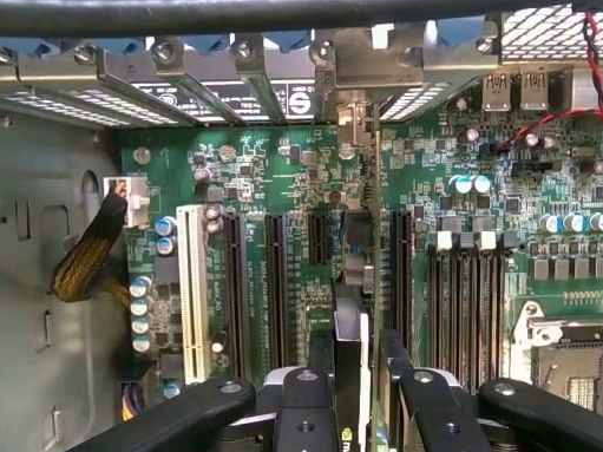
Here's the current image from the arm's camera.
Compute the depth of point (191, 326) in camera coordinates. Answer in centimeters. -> About 22.5 centimeters
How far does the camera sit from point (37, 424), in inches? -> About 6.8 inches
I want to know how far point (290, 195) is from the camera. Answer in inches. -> About 9.1 inches
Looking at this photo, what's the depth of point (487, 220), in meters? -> About 0.226 meters
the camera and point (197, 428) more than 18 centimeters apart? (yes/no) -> No
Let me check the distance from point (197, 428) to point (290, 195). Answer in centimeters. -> About 15.0 centimeters
